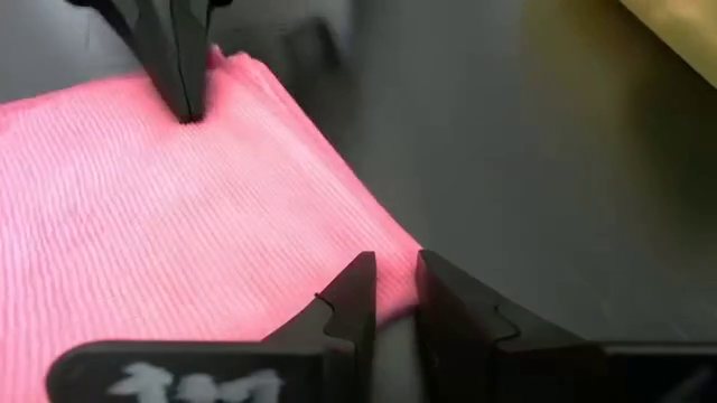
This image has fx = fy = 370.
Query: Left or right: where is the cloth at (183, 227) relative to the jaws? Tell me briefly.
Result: Pretty sure it's left.
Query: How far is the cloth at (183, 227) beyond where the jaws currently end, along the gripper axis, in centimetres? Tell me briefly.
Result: That'd be 2.2 centimeters.
